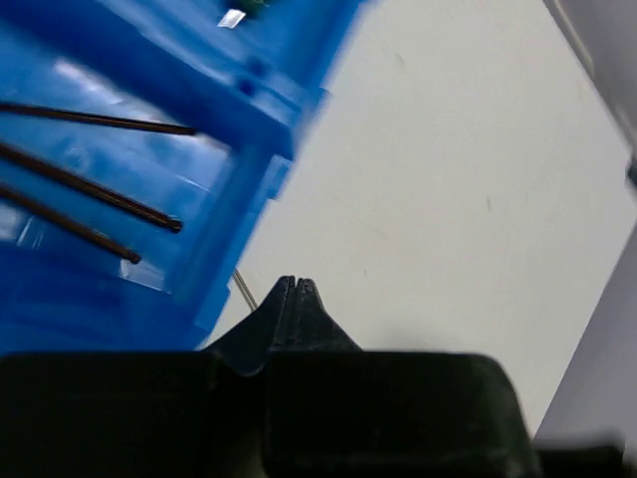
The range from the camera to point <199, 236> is 0.295 meters.
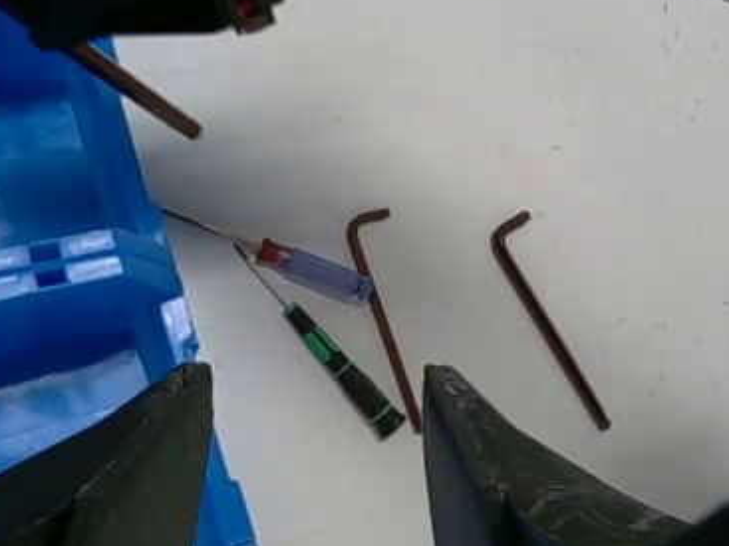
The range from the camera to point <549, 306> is 0.556 meters.
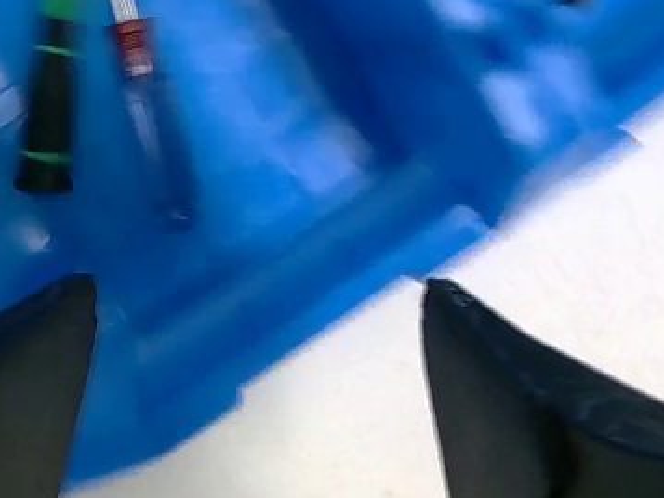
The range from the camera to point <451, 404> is 0.126 meters.
